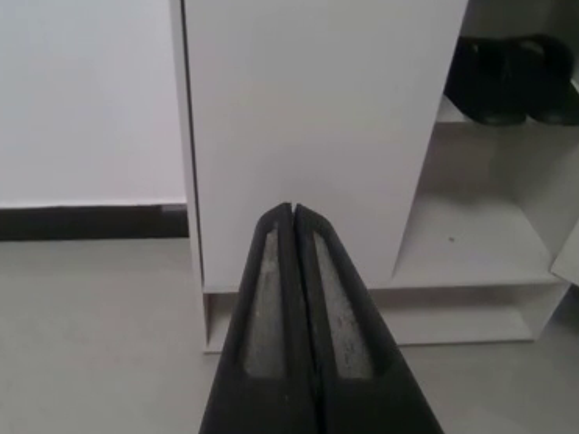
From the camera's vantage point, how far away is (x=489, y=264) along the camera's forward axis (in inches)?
32.08

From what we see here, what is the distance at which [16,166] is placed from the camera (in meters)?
0.88

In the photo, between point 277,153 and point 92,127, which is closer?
point 277,153

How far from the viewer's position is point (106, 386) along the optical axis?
0.76 metres

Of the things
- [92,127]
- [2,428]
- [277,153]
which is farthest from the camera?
[92,127]

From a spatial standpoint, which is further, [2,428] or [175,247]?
[175,247]

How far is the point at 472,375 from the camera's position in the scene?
2.756 ft

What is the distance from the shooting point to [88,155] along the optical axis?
0.88 m

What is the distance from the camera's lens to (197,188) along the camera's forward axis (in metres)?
0.58

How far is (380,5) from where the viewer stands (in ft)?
1.63

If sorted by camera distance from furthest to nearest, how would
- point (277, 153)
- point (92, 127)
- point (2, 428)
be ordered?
point (92, 127), point (2, 428), point (277, 153)

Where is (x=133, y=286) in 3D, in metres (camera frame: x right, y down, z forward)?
(-0.278, 0.123, 0.892)

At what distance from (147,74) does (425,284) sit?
53.6 centimetres

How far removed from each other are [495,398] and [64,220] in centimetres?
80.5

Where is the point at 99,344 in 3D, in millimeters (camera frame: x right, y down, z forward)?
(-311, 207, 808)

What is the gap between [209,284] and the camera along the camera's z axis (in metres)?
0.69

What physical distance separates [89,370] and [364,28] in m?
0.63

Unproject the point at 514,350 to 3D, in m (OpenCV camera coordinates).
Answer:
(0.376, 0.225, 0.882)

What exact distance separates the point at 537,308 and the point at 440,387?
21.0 cm

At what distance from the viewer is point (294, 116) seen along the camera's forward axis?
554mm

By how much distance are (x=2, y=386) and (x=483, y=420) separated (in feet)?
2.42

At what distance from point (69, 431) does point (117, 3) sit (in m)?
0.62
